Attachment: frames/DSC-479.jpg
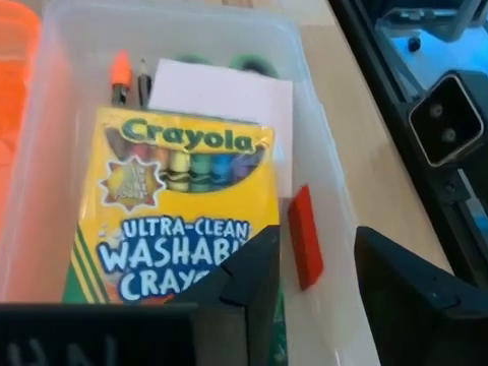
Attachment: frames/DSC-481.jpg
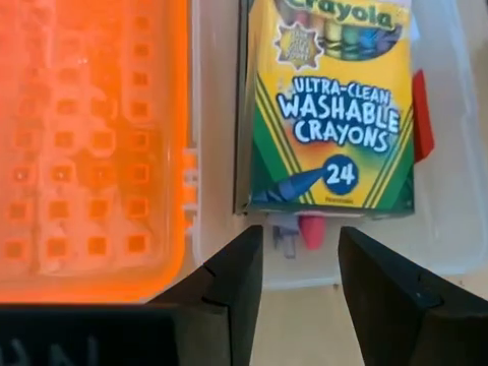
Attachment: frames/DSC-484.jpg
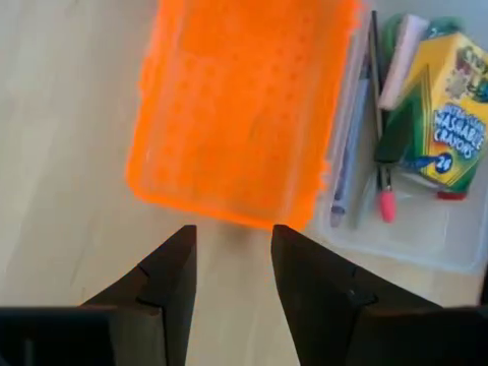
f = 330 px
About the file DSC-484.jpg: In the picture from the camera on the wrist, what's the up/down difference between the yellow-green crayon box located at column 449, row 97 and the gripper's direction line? Roughly 3.6 cm up.
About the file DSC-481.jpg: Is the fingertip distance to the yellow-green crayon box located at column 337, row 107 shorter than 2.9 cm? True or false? False.
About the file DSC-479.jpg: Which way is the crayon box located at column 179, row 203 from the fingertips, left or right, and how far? Close to 5.0 cm to the left.
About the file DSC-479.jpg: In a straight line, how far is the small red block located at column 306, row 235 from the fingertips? The gap is 4.7 cm.
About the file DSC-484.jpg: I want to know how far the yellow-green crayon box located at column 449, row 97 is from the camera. 23.7 cm.
